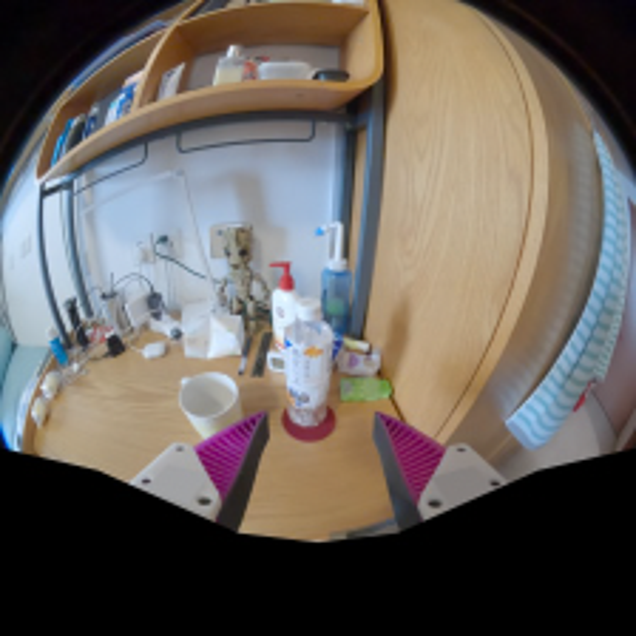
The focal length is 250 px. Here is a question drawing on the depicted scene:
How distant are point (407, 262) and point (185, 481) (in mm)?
366

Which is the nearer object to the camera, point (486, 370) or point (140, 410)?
point (486, 370)

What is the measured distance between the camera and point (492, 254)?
0.186 m

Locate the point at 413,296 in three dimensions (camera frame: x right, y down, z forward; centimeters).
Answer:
(13.6, -2.9, 34.3)

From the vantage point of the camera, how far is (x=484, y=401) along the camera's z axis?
229mm

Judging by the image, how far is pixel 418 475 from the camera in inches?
3.00

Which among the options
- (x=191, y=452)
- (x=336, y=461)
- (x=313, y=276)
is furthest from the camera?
(x=313, y=276)

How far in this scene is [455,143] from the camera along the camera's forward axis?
0.631 ft

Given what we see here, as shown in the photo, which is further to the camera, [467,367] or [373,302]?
[373,302]

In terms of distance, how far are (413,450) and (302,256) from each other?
61.0cm

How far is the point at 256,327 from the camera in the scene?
576 mm

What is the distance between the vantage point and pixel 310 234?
0.630 meters

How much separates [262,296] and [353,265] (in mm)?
224

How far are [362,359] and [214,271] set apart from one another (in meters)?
0.437

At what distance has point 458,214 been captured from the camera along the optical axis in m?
0.225

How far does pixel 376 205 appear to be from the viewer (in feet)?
1.345

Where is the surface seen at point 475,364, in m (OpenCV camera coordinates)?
(0.164, 0.051, 0.219)

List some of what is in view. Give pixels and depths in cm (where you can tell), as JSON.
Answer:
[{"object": "tall curved light wooden panel", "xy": [455, 228], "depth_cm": 23.4}, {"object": "light wooden counter", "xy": [129, 427], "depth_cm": 30.6}, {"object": "white round cup", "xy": [211, 401], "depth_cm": 36.3}, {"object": "white wall", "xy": [242, 185], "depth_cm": 53.0}, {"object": "wooden wall shelf", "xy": [228, 100]}, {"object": "blue-green tint", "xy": [336, 291], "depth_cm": 51.6}]
